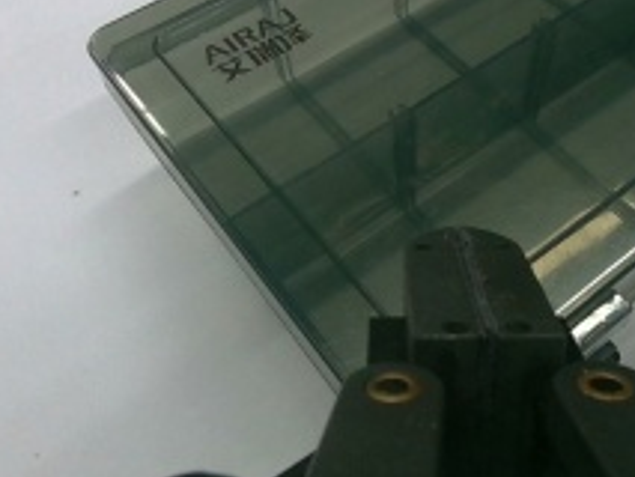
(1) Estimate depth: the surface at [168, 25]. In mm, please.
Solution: Approximately 188 mm.
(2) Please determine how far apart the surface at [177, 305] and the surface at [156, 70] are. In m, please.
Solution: Approximately 0.068 m.
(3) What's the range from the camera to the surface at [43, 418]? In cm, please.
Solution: Approximately 17.6 cm.
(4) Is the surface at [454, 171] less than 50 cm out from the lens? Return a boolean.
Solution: True
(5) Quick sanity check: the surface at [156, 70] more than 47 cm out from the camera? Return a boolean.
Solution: False
